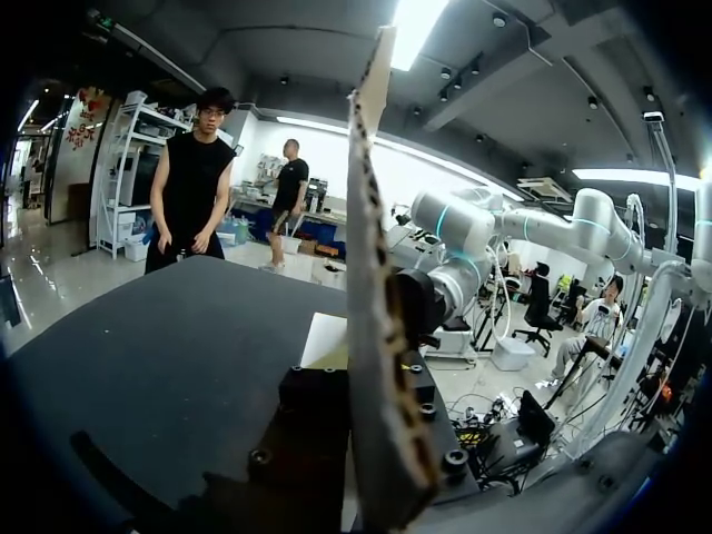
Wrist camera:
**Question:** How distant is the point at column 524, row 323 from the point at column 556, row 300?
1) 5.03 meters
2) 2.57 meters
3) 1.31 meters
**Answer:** 2

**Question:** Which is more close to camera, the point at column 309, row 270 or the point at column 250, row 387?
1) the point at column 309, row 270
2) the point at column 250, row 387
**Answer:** 2

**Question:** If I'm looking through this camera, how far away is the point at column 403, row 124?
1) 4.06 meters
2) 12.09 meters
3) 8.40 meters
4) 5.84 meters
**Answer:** 1

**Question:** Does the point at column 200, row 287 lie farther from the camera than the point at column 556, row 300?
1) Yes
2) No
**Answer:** 2

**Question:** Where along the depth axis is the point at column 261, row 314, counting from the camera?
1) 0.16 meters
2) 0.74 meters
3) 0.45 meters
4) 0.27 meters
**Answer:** 3

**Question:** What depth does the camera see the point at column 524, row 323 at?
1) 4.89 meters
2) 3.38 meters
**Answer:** 2

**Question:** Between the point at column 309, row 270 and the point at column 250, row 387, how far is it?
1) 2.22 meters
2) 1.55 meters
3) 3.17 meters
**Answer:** 3

